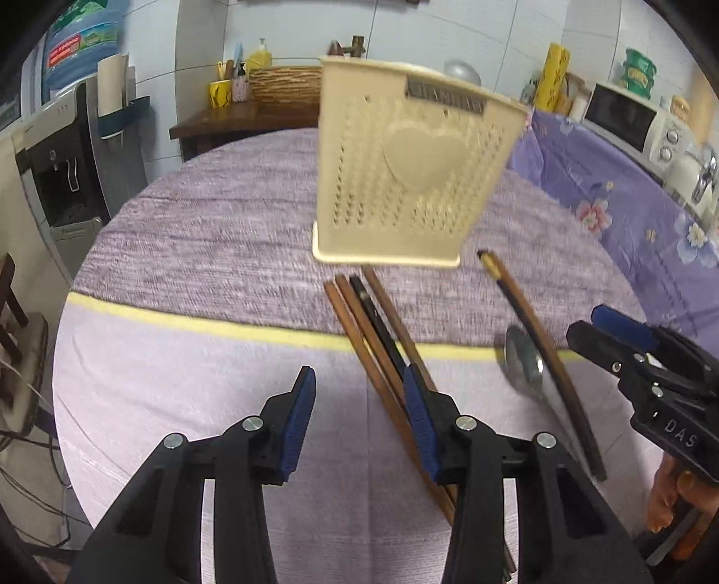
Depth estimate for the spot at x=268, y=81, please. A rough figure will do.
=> Estimated at 55 cm.
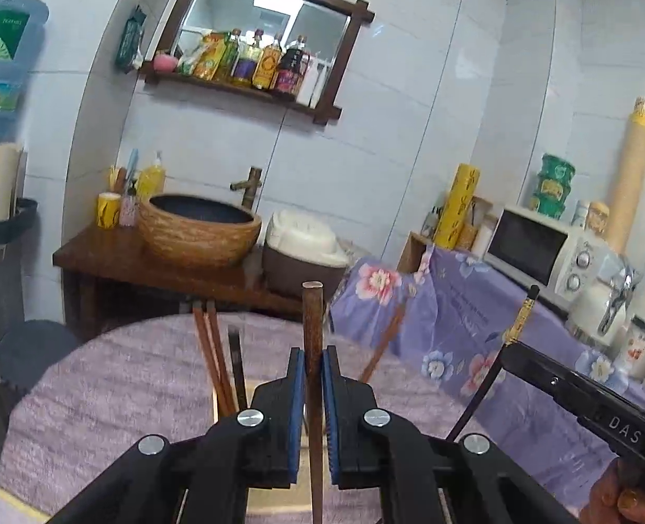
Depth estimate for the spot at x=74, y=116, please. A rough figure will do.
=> Estimated at 59 cm.
